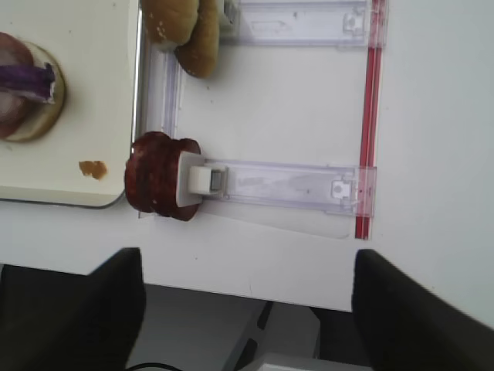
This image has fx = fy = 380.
The separation between the fingertips and the pale bottom bun at column 42, row 117 measures 11.2 inches.
